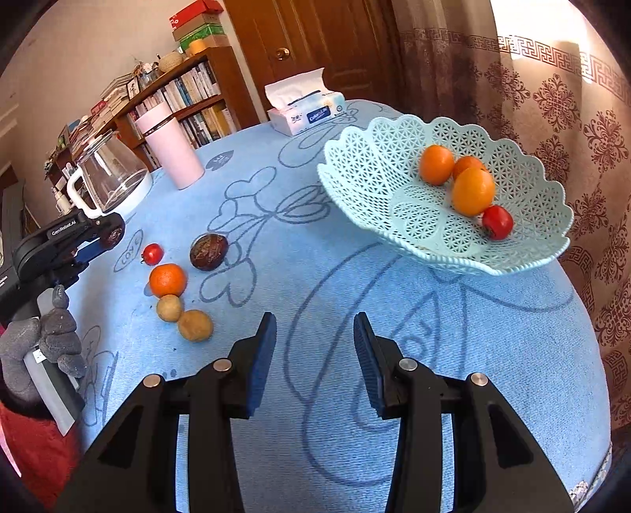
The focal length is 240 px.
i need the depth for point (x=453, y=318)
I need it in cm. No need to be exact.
13 cm
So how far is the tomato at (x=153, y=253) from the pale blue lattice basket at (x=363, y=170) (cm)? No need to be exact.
25 cm
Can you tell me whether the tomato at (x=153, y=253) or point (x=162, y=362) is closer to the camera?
point (x=162, y=362)
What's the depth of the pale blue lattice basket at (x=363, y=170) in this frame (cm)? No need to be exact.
22 cm
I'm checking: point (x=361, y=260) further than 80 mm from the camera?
yes
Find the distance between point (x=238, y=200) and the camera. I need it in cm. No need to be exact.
29 cm
